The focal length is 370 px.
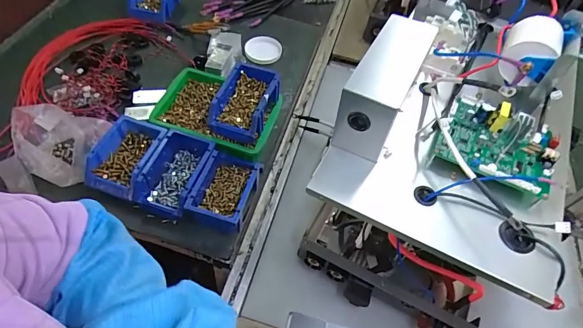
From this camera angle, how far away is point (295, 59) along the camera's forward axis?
1.005 metres

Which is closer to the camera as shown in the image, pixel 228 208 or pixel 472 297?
pixel 472 297

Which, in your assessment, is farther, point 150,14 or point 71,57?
point 150,14

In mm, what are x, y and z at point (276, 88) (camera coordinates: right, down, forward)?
(-31, -160, 784)

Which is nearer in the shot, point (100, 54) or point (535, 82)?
point (535, 82)

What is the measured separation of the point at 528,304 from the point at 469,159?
1.206 ft

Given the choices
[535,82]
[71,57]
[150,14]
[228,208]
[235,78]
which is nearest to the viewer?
[535,82]

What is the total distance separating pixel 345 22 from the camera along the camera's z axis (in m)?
1.188

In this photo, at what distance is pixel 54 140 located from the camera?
29.98 inches

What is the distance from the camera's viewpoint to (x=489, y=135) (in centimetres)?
52.3

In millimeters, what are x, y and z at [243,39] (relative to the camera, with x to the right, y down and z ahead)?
(-132, -345, 1024)

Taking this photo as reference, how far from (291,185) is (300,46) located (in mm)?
442

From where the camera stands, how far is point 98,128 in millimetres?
761

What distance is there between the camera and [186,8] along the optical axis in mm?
1115

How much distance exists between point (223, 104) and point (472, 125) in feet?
1.536

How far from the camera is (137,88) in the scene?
0.876 m

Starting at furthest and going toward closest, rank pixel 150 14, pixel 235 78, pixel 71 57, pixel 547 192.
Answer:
pixel 150 14, pixel 71 57, pixel 235 78, pixel 547 192

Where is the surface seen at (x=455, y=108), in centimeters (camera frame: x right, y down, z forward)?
(24.2, -8.2, 55.0)

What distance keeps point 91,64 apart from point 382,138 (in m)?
0.732

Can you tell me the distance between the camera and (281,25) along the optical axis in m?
1.101

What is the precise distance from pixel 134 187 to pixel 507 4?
74.0 centimetres

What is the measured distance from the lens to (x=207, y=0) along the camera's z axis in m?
1.108

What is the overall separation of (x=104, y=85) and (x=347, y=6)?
0.819m
